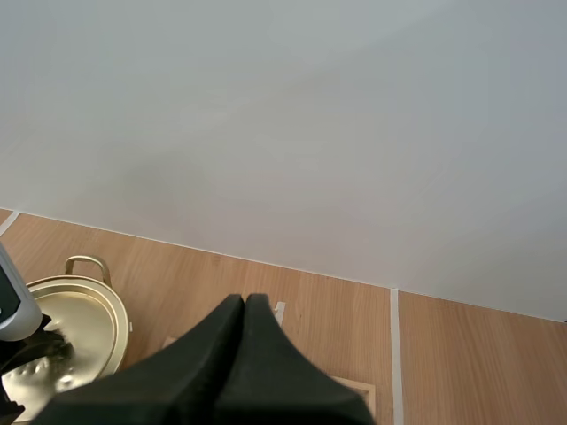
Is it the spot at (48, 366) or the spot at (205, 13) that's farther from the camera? the spot at (48, 366)
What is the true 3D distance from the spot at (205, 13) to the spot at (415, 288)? 44.5 cm
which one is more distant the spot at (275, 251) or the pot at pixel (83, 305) the spot at (275, 251)
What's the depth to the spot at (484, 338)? 48.1 cm
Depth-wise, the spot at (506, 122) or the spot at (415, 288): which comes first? the spot at (506, 122)
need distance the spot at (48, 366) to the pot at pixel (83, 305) 6.9 cm
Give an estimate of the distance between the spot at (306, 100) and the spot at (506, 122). 17.6 cm
